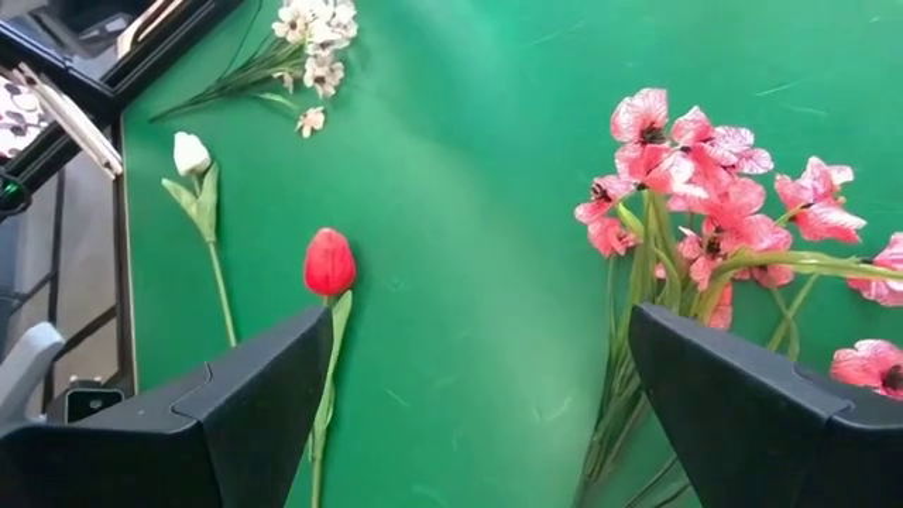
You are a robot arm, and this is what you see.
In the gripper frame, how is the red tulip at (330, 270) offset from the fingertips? Left by 3.6 in; down by 2.7 in; forward by 7.6 in.
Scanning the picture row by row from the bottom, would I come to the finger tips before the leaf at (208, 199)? Yes.
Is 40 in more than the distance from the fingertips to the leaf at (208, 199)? Yes.
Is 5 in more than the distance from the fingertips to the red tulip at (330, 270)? No.
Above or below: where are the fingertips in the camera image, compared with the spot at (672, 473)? Above.
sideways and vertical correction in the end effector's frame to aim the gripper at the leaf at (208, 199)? Left by 9.4 in; down by 2.0 in.
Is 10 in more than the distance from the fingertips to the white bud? No.
